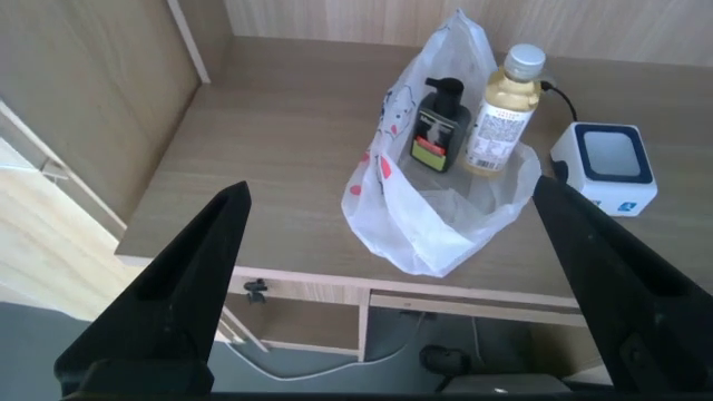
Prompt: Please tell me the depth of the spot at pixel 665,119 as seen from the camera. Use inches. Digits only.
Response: 23.2

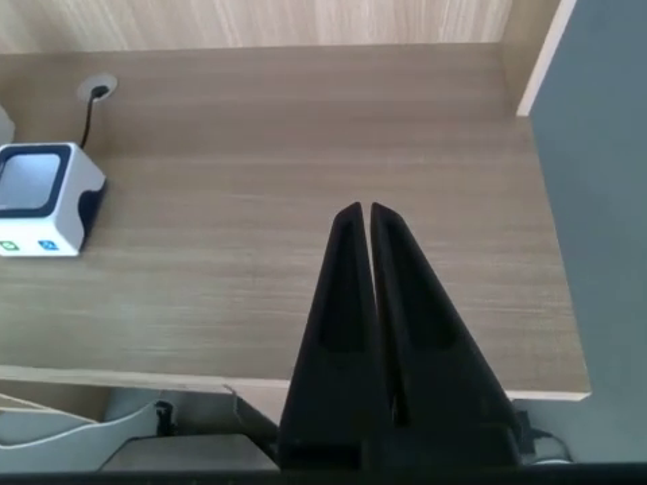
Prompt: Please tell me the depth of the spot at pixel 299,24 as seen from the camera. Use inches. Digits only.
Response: 23.9

